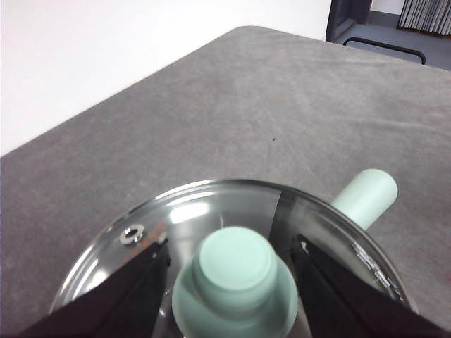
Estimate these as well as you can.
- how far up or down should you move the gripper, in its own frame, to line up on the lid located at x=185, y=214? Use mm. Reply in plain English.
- In gripper coordinates, the vertical correction needed to align with the lid located at x=185, y=214 is 25 millimetres down.
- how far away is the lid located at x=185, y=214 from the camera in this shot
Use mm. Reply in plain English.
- The camera is 199 millimetres from the lid located at x=185, y=214.
